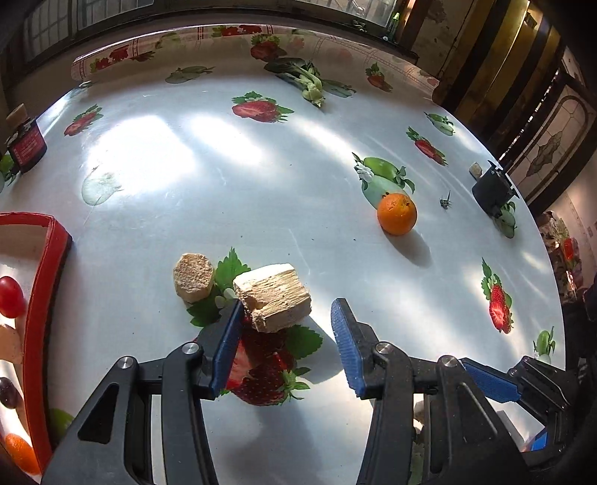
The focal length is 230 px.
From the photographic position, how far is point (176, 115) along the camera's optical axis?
218mm

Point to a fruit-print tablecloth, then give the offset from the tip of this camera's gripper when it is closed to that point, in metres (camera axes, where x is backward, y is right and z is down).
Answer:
(224,180), offset (-0.046, -0.050, -0.087)

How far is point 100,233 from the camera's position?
0.132 meters

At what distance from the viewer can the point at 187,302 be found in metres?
0.122

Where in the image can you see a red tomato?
[11,297]

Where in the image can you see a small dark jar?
(27, 143)

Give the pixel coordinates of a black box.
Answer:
(492, 190)

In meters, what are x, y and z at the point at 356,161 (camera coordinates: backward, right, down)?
(-0.225, 0.074, -0.089)

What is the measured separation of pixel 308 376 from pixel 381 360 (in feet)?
0.202

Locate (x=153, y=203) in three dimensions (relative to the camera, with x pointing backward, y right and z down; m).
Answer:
(-0.154, -0.103, -0.032)

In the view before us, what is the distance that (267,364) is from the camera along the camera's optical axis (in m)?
0.117

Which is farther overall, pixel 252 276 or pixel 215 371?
pixel 252 276

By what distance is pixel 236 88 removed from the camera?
0.898ft

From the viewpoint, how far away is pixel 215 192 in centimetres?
16.9

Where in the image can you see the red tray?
(38, 295)

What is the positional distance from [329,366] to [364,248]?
91 mm

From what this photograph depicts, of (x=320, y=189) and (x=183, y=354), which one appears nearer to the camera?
(x=183, y=354)

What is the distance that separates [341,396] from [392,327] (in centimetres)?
6.0

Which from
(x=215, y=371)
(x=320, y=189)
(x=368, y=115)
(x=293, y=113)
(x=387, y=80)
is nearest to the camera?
(x=215, y=371)

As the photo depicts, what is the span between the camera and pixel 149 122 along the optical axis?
20.5 cm

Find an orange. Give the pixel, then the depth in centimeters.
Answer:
(395, 213), 16.5 centimeters

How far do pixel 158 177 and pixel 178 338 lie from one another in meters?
0.132

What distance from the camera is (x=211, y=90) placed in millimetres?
262
